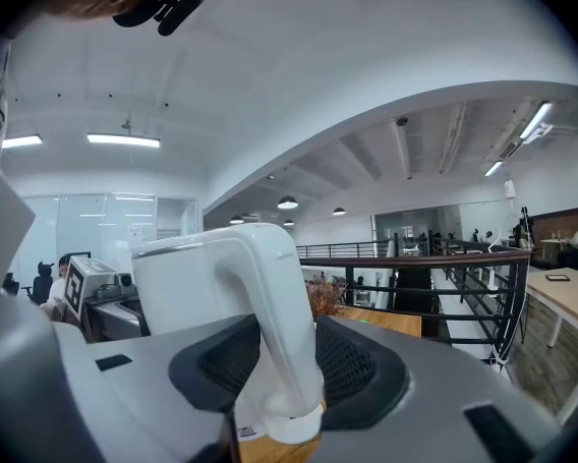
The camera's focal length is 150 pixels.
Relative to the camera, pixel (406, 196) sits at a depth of 5.206 m.
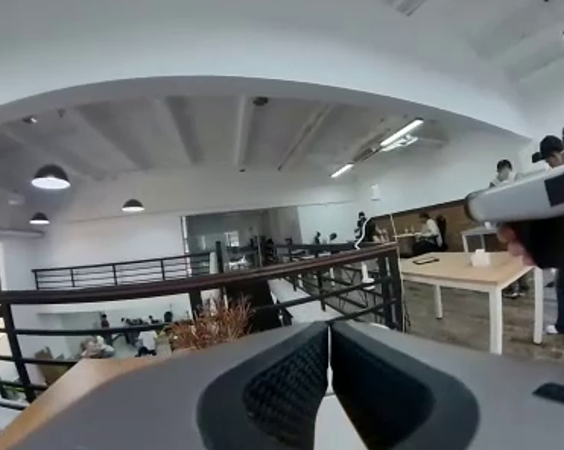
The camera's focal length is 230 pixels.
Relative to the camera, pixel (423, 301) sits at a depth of 2.808 m.
